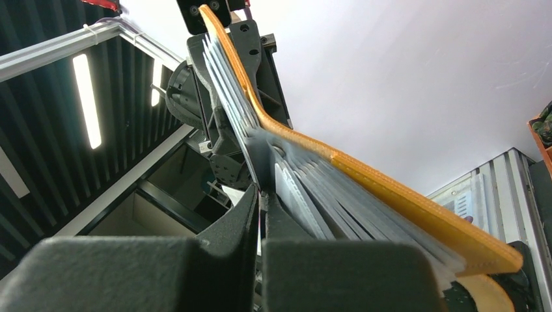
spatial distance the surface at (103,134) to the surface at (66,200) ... 0.9 m
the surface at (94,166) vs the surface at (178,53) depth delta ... 2.5 m
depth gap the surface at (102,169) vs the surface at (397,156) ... 2.8 m
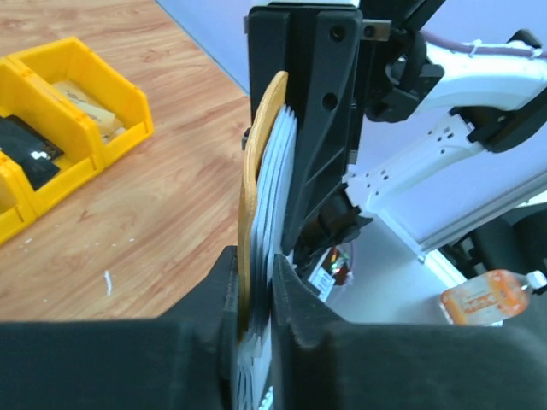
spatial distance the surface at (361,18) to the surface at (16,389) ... 0.2 m
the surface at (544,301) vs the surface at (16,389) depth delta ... 3.2 m
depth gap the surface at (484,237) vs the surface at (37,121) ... 1.7 m
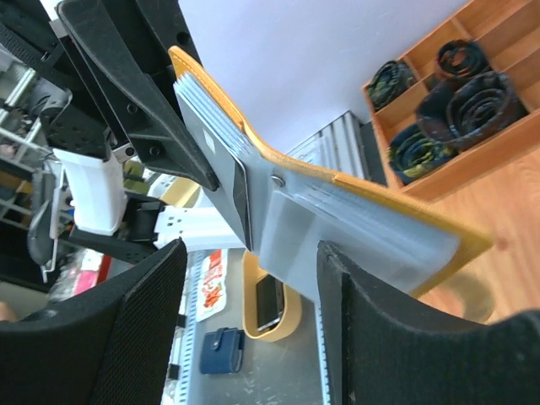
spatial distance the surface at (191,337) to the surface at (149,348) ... 0.7 m
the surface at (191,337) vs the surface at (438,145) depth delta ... 0.3 m
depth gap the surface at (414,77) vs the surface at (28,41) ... 0.3 m
